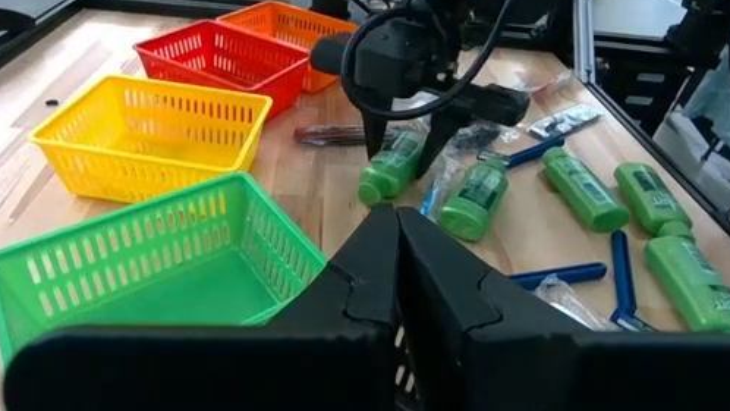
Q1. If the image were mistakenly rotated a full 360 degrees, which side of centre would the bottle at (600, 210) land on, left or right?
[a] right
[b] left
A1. a

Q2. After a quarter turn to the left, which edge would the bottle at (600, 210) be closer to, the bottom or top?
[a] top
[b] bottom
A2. a

